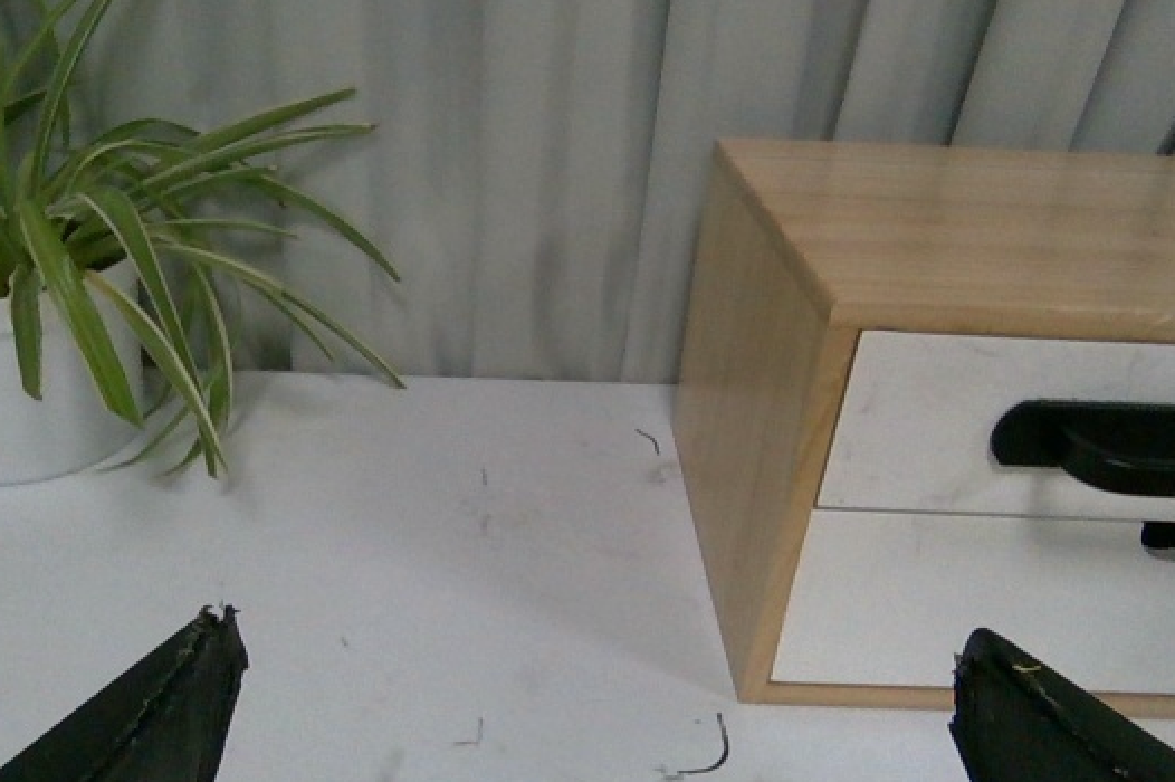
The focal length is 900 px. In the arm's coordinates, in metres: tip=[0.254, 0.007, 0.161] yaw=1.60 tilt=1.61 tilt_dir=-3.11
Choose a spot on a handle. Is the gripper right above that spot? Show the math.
Handle: pixel (1122, 447)
Spot straight below the gripper: below the image
Offset right in the image ≈ 0.221 m
Offset up in the image ≈ 0.204 m
Image right, in the arm's axes = (cos(yaw), sin(yaw)) = (cos(1.60), sin(1.60)) = (-0.029, 1.000)
Image up, in the arm's axes = (-sin(yaw), cos(yaw)) = (-1.000, -0.029)
Move = offset right * image right + offset up * image up = 0.221 * (-0.029, 1.000) + 0.204 * (-1.000, -0.029) = (-0.210, 0.215) m
New position = tip + move = (0.254, 0.007) + (-0.210, 0.215) = (0.044, 0.222) m
Length of the move = sqrt((-0.210)^2 + 0.215^2) = 0.301 m
Lined up (within 0.02 m)? 0.301 >= 0.02, so no
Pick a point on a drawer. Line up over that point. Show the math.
Drawer: pixel (923, 403)
Spot straight below the gripper: below the image
Offset right in the image ≈ 0.155 m
Offset up in the image ≈ 0.226 m
Image right, in the arm's axes = (cos(yaw), sin(yaw)) = (cos(1.60), sin(1.60)) = (-0.029, 1.000)
Image up, in the arm's axes = (-sin(yaw), cos(yaw)) = (-1.000, -0.029)
Move = offset right * image right + offset up * image up = 0.155 * (-0.029, 1.000) + 0.226 * (-1.000, -0.029) = (-0.230, 0.148) m
New position = tip + move = (0.254, 0.007) + (-0.230, 0.148) = (0.024, 0.155) m
Length of the move = sqrt((-0.230)^2 + 0.148^2) = 0.274 m
Lined up already (within 0.02 m)? 0.274 >= 0.02, so no
